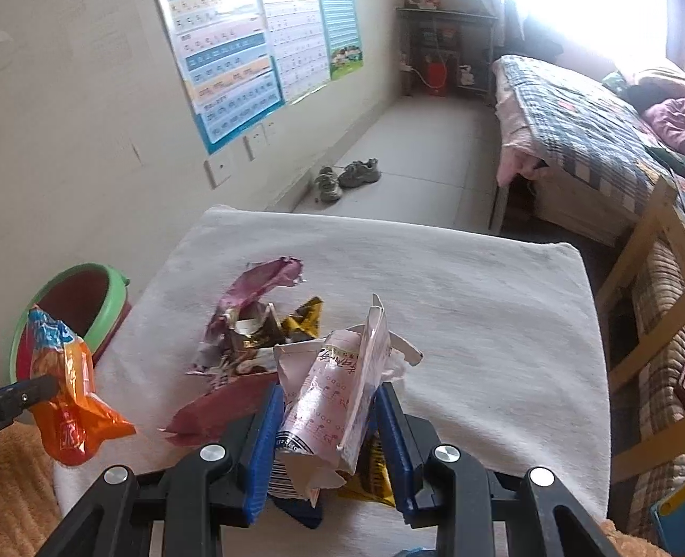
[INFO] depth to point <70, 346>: 18.2 centimeters
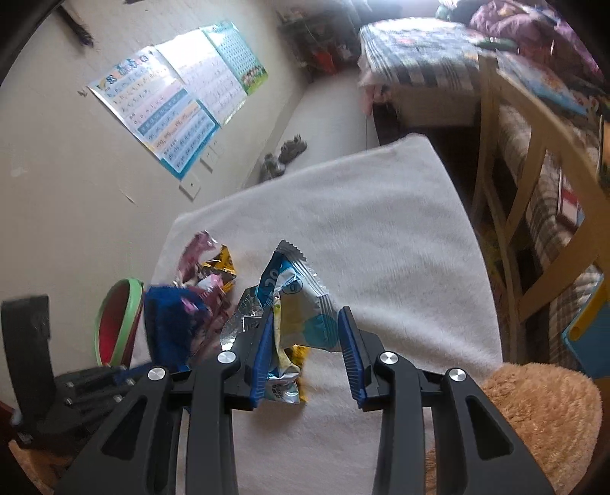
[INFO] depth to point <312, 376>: 20.3 centimeters
